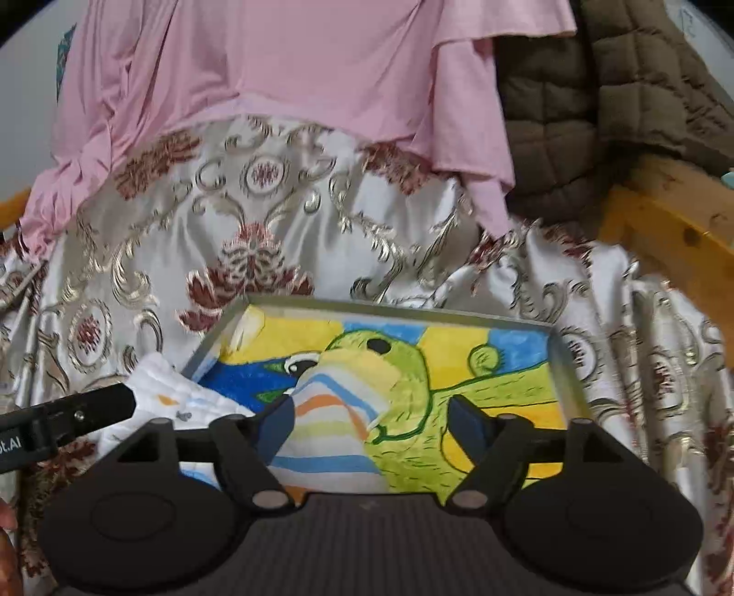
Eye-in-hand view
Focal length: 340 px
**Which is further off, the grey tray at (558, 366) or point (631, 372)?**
The grey tray at (558, 366), it's more distant.

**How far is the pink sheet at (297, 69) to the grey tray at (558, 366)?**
About 75.2 centimeters apart.

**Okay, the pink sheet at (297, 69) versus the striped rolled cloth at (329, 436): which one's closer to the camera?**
I'd say the striped rolled cloth.

